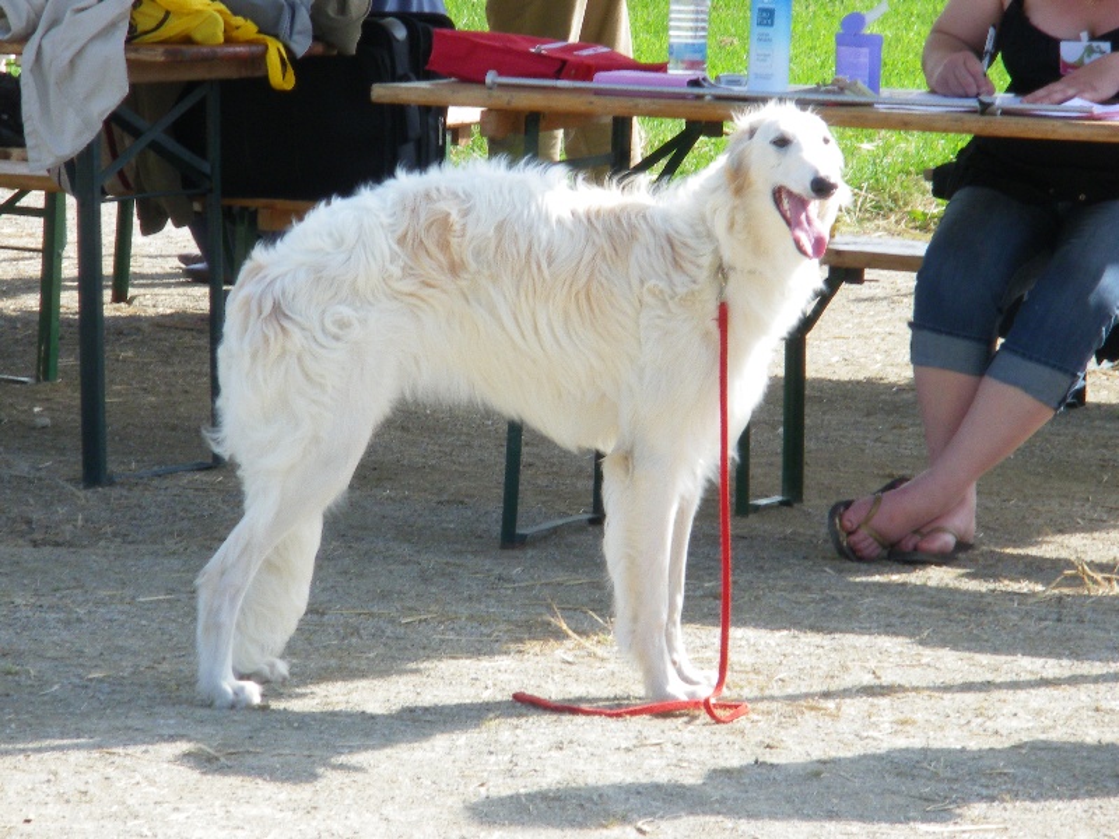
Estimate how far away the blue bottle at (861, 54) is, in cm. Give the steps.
Edges: (883, 2), (874, 93)
Physical size ≈ 28.0 cm
Apparent size = sqrt((883 - 874)^2 + (93 - 2)^2) = 91 px
Focal length ≈ 3110 px
Depth = focal length * physical size / apparent size = 3110 * 28.0 / 91 = 956.9 cm
